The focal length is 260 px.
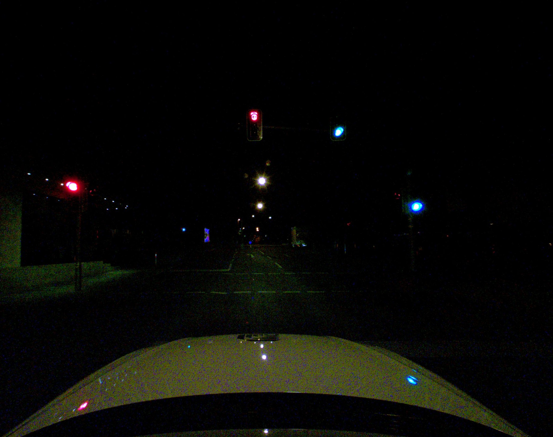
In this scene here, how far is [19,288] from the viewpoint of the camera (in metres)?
6.55

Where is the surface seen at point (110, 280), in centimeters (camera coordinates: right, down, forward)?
(-606, 221, 876)

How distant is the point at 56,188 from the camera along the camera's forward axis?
779cm

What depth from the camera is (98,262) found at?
10100 mm

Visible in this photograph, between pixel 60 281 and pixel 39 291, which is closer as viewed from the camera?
pixel 39 291

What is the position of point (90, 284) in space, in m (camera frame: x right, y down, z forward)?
(-6.14, 2.13, 7.87)

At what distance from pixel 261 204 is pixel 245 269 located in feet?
121

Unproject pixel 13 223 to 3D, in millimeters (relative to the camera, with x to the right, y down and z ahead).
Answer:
(-7274, 119, 6529)

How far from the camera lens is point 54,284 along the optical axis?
770 cm

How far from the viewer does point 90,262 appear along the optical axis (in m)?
9.66

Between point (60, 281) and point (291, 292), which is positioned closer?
point (291, 292)

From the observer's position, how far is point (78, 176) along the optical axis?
882cm

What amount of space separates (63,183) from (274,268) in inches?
366

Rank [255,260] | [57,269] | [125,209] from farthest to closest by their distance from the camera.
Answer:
[255,260], [125,209], [57,269]

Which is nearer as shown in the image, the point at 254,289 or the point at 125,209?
the point at 254,289

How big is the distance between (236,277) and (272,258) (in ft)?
31.1

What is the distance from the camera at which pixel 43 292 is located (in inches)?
256

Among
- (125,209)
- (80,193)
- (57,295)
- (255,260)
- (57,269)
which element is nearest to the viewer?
(57,295)

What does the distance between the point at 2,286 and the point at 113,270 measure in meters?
4.99

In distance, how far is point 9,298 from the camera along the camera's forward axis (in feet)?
19.1

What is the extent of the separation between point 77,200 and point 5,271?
2.53 m

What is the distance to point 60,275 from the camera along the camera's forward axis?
808 centimetres

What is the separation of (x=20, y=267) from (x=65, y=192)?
9.46 feet
